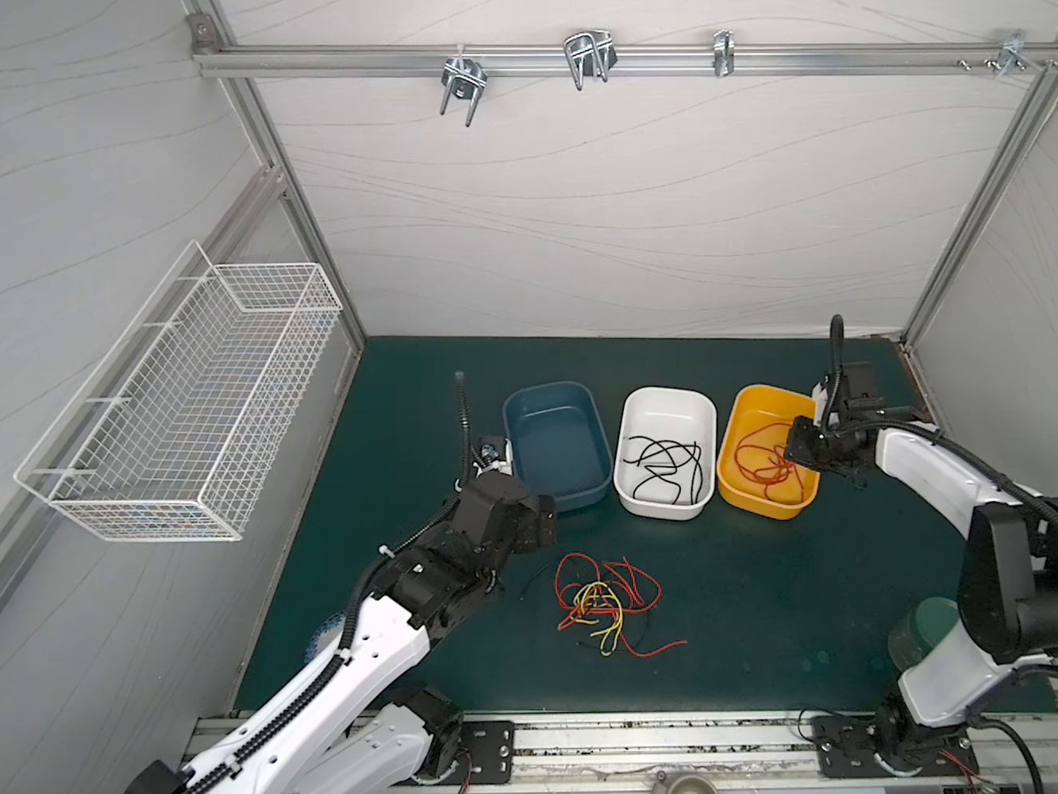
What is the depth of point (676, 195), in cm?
99.7
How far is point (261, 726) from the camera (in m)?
0.435
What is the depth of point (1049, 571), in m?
0.513
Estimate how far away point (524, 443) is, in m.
1.060
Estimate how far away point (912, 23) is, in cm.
81.4
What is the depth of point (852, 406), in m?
0.749
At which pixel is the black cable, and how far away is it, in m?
(662, 459), 1.042 m
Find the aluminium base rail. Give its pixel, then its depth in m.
(856, 748), 0.747 m
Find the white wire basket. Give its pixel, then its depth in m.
(185, 424), 0.697 m
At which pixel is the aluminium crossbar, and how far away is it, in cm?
(618, 57), 79.3 cm
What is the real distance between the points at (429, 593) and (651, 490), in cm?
51.5
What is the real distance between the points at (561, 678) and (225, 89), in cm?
97.2
